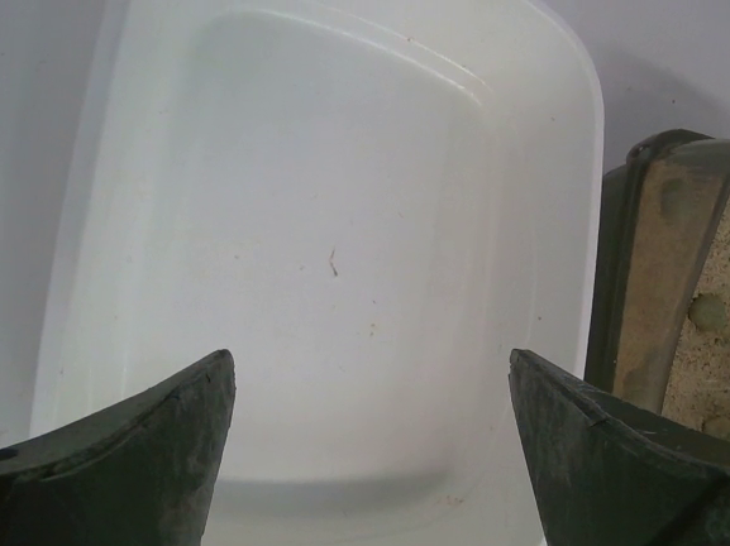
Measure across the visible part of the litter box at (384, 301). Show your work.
Actual size ≈ 27.8 cm
Edge pixels: (51, 285), (589, 312)
Apparent size = sqrt((589 - 51)^2 + (312 - 285)^2) = 539 px
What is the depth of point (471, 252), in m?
0.36
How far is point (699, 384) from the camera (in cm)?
46.0
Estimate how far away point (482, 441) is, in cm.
34.2
